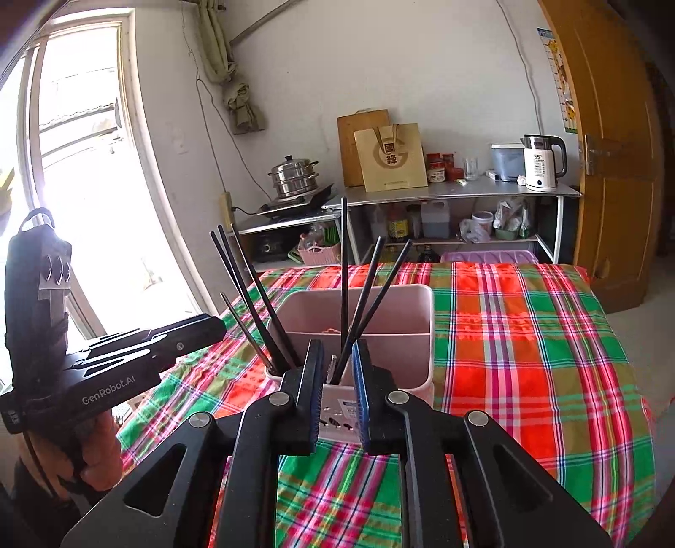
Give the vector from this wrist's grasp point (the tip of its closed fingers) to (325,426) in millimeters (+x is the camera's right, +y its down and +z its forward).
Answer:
(-12, 117, 119)

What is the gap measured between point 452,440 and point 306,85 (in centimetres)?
173.8

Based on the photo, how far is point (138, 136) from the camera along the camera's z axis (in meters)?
0.878

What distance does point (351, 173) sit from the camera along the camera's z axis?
1.417 m

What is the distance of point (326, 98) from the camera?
126.3 centimetres

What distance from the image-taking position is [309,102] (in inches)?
51.28

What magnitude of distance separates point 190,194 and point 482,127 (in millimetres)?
1612

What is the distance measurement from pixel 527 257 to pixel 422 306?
1247mm

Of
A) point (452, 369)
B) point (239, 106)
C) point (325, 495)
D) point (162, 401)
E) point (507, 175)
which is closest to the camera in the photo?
point (325, 495)

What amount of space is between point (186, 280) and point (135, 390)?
140.3 cm

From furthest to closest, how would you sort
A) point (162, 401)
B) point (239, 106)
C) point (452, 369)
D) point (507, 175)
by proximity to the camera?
point (239, 106) > point (507, 175) > point (162, 401) > point (452, 369)

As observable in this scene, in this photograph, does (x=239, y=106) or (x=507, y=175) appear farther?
(x=239, y=106)

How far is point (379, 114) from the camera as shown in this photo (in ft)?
3.944

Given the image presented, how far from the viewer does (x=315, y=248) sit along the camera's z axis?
1280 mm

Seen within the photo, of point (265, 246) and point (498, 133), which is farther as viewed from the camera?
point (265, 246)

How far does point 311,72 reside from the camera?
1.188 meters

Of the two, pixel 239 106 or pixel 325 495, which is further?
pixel 239 106

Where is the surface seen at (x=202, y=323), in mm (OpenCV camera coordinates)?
(-88, 27, 155)

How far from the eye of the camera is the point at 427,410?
6.9 centimetres

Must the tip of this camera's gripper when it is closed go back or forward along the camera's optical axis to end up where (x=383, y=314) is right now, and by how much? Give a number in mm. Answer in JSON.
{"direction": "forward", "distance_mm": 124}

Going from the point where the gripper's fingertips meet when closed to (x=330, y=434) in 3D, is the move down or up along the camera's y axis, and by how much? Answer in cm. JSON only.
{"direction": "down", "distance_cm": 13.0}

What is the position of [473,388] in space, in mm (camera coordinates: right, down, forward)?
(162, 124, 257)

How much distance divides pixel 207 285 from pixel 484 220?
155.7 cm

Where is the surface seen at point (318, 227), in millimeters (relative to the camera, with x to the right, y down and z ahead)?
(-89, -281, 1303)

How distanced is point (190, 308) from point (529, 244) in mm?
2016

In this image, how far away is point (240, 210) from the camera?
1.489 metres

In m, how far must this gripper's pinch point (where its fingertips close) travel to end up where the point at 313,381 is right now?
0.041
